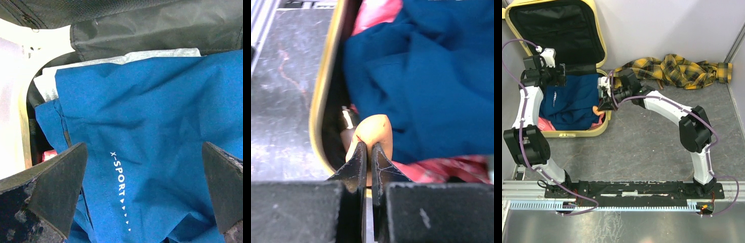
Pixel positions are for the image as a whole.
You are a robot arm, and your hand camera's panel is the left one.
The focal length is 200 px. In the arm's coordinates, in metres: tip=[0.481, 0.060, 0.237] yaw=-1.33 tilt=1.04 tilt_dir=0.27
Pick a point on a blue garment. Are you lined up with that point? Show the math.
Blue garment: pixel (184, 112)
Where the gripper would land if it went straight down: (148, 149)
Error right in the picture ~ 0.046 m
Error up in the picture ~ 0.044 m
Picture right, in the arm's axes = (cos(yaw), sin(yaw)) = (cos(-1.33), sin(-1.33)) = (0.238, -0.971)
Picture up, in the arm's axes = (-sin(yaw), cos(yaw)) = (0.971, 0.238)
Move = error right * picture right + error up * picture up = 0.046 * (0.238, -0.971) + 0.044 * (0.971, 0.238) = (0.054, -0.034) m
Goal = tip + move = (0.481, 0.060) + (0.054, -0.034) = (0.535, 0.026) m
Length of the move = sqrt(0.054**2 + (-0.034)**2) = 0.064 m
Lined up (within 0.02 m)? 0.064 >= 0.02, so no
